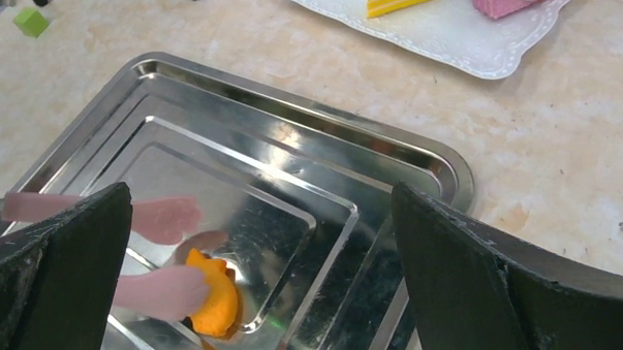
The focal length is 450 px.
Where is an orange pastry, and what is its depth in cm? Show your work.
Position in the image: (213, 320)
Edges: (211, 259), (216, 337)
Span in pixels = √((216 - 211)² + (337 - 259)²) = 78 px
Real span ≈ 4.8 cm
Distance from the camera = focal length × real span / span in pixels = 450 × 4.8 / 78 = 27.7 cm
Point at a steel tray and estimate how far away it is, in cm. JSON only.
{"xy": [289, 167], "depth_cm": 34.5}
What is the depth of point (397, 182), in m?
0.312
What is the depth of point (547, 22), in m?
0.335
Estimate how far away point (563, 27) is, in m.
0.352
